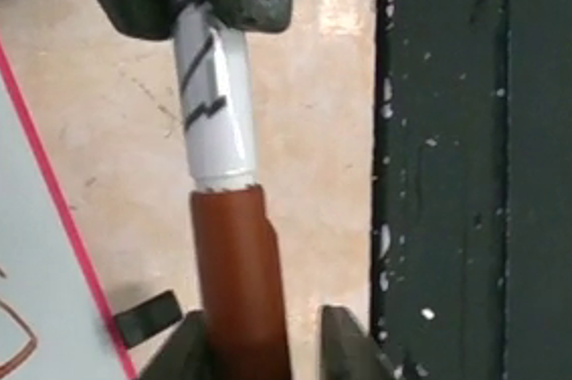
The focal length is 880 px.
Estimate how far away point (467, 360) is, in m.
0.404
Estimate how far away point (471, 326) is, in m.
0.405
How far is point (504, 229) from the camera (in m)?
0.411
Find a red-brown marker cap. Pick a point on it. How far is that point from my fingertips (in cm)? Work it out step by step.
Where the fingertips would meet: at (266, 330), depth ≈ 14.9 cm
Red-brown marker cap: at (231, 227), depth ≈ 12.3 cm
Forward = object depth - fingertip depth = 12.3 - 14.9 = -2.6 cm
Right of the fingertips ≈ -0.5 cm
Down from the fingertips ≈ -1.8 cm
Total distance = √(forward² + right² + down²) = √((-2.6)² + (-0.5)² + (-1.8)²) = 3.2 cm
